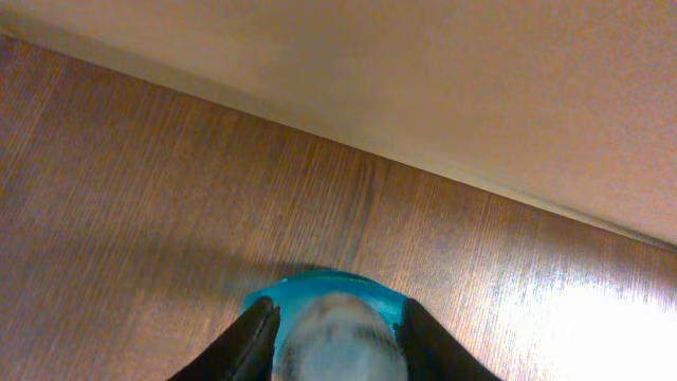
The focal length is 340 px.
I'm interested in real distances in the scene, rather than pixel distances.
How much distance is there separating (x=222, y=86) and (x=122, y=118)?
9.0 cm

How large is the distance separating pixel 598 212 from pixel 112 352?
1.230 ft

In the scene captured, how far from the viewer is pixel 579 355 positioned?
0.839 feet

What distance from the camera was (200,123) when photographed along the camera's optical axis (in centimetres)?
27.8

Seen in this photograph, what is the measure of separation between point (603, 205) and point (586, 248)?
0.043 metres

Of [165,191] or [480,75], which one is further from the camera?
[165,191]

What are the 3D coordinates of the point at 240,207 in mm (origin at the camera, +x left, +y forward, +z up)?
(74, 267, -14)

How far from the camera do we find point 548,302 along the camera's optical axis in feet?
0.861

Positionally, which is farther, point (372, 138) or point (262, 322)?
point (372, 138)

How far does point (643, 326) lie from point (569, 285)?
0.062 metres

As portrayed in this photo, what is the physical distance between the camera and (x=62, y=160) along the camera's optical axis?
268 mm

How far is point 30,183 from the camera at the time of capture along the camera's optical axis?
0.866ft

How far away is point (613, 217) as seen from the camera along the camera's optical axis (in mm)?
261

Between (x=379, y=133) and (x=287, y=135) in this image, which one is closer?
(x=379, y=133)

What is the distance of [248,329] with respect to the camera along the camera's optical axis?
0.072 metres

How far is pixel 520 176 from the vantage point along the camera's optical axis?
244 mm

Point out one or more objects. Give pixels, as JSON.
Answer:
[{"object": "pale wall", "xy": [423, 85]}]

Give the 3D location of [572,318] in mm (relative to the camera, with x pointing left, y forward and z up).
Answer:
(-182, 261, -98)
